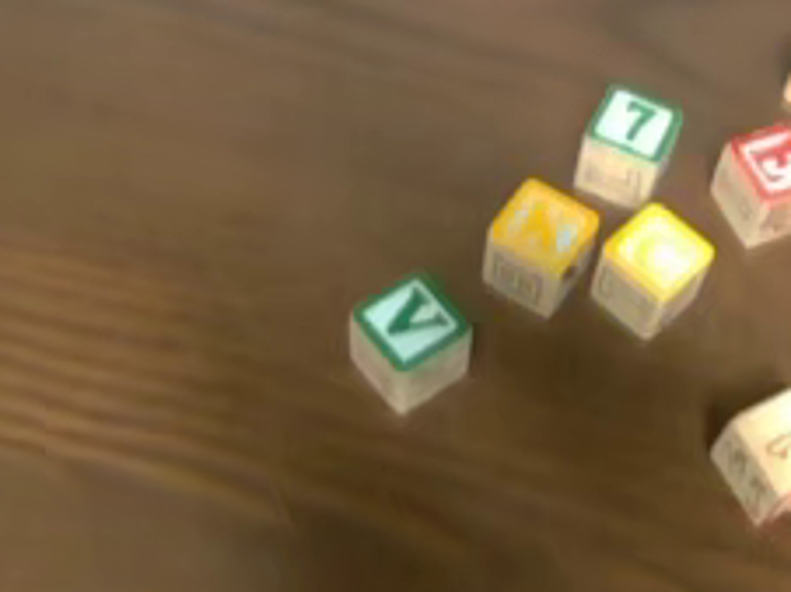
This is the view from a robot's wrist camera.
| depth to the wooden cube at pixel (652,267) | 391 millimetres. |
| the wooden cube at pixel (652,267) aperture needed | 36 millimetres. |
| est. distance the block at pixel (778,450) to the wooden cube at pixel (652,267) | 76 millimetres. |
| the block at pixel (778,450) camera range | 364 millimetres. |
